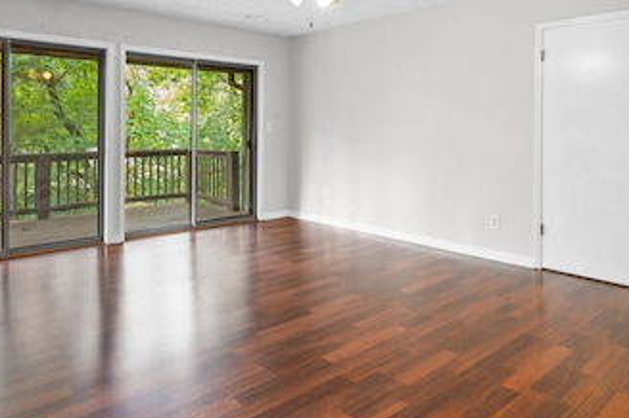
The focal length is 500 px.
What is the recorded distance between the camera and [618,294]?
3.86 metres

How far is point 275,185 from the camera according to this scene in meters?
6.68

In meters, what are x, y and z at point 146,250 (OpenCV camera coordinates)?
(-1.64, 0.37, 4.97)

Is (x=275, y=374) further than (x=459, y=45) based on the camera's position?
No

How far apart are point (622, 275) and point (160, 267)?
3.67 m

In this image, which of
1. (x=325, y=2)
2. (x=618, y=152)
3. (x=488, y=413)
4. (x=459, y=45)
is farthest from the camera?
(x=459, y=45)

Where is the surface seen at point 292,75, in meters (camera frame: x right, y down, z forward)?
(-0.30, -1.82, 6.56)

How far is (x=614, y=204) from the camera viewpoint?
397 cm

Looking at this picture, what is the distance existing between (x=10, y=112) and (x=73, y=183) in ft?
3.23

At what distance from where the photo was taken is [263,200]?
6.58m

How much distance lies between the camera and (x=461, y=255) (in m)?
4.89

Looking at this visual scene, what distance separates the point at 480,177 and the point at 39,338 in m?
3.75

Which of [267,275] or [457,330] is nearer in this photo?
[457,330]

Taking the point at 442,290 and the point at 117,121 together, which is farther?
the point at 117,121

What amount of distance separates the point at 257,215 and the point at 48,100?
2840 millimetres

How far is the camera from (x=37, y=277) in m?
4.09

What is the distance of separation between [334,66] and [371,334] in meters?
3.80

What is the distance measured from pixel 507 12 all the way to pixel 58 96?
4.34 metres

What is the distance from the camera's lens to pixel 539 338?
309 cm

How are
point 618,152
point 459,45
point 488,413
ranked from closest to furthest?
point 488,413
point 618,152
point 459,45

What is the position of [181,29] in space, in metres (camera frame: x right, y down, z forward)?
(-1.51, -2.04, 5.39)

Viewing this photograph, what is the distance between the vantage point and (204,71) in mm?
5851

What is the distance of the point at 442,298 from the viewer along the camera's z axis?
12.3 feet
